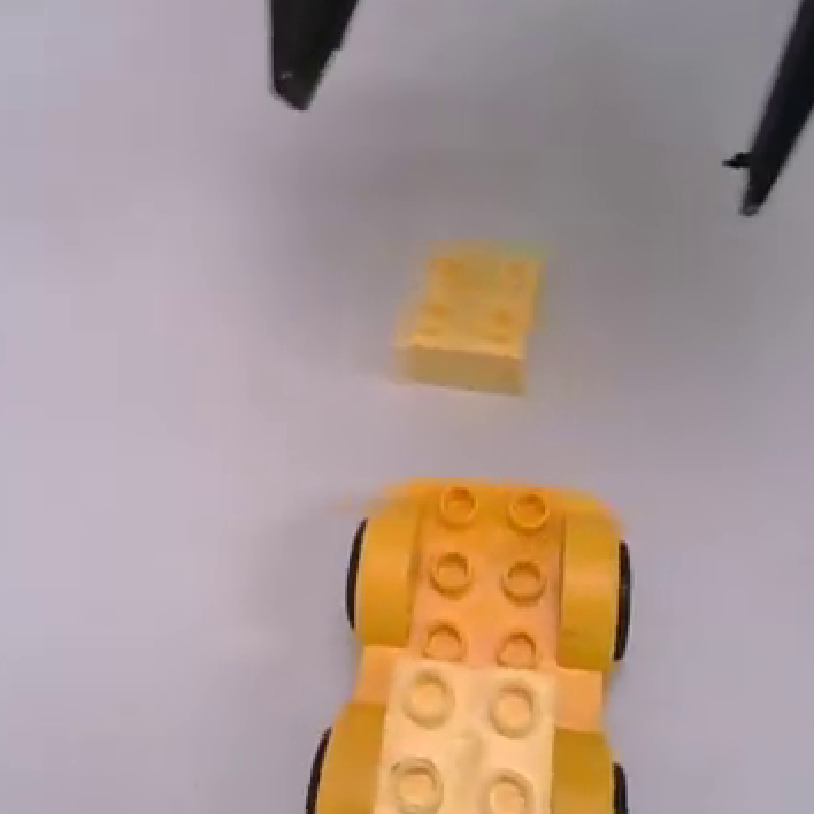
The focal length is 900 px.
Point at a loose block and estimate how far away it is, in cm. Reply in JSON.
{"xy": [470, 316], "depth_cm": 24.9}
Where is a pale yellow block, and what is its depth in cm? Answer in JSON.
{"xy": [461, 810], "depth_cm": 15.9}
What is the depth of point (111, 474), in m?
0.249
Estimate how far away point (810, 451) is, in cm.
23.1
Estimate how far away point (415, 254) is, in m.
0.281
